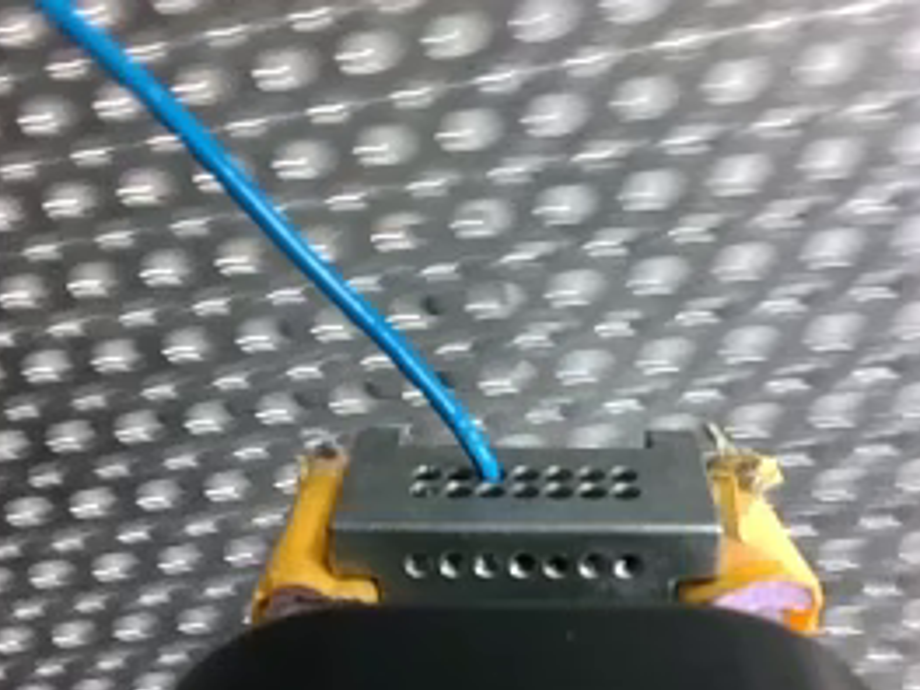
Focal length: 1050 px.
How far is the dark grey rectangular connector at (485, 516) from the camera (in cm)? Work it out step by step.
True size ≈ 4.1 cm
Edges: (334, 516), (715, 516)
Apparent size = 715 - 334 = 381 px
Depth = focal length · true size / apparent size = 1050 · 4.1 / 381 = 11.3 cm
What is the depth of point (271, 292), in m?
0.294
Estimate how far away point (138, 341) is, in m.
0.304
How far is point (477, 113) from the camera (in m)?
0.270
